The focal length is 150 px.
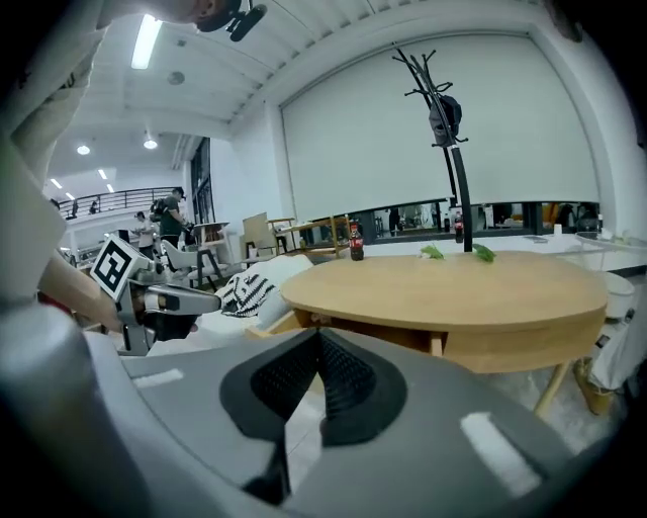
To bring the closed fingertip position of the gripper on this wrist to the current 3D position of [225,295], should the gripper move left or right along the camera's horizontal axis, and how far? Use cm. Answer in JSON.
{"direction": "left", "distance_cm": 62.2}

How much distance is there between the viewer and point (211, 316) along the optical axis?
31.32 inches

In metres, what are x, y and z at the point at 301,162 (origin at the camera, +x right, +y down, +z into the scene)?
(-0.212, -1.095, 1.698)

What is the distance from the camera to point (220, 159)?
2.460m

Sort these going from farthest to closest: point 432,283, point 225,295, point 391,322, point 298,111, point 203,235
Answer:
point 203,235
point 298,111
point 225,295
point 432,283
point 391,322

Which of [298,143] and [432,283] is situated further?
[298,143]

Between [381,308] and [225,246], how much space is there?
263.8 centimetres

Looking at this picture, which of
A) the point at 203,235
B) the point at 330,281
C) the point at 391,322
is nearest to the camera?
the point at 391,322

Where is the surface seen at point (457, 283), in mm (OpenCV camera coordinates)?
(311, 70, 273)

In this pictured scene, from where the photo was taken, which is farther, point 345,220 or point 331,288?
point 345,220

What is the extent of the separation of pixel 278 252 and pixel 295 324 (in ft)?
3.415

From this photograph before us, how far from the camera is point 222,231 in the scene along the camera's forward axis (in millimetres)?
2231

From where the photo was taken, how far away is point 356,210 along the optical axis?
1.457 m

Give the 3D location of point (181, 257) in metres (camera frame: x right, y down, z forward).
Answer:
(-1.093, 0.039, 0.975)

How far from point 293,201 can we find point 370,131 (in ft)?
3.884

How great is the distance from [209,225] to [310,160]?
69.58 inches

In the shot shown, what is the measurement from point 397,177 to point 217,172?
128.24 inches

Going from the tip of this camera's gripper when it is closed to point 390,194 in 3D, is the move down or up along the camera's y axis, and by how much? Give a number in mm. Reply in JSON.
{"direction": "up", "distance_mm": 566}

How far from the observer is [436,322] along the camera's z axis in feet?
0.613

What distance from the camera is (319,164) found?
1.566 meters

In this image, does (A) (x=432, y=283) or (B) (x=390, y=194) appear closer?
(A) (x=432, y=283)

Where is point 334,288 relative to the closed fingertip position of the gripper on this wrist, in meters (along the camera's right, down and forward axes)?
(0.046, 0.044, 0.295)

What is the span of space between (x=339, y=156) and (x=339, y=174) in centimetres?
19.5

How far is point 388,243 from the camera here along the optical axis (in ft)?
4.722

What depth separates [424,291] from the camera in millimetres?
282

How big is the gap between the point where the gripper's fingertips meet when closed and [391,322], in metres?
0.185

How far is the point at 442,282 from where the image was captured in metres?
0.299
